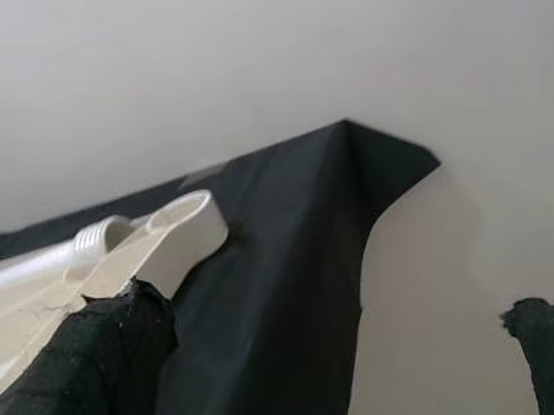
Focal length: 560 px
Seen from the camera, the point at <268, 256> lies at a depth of thirty-nine centimetres.
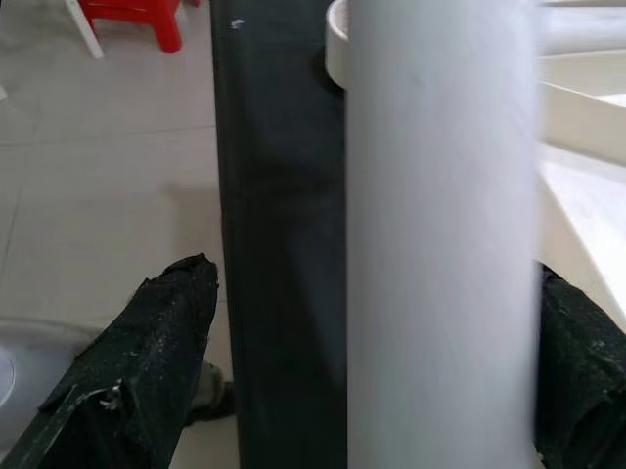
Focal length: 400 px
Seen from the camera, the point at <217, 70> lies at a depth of twenty-eight centimetres.
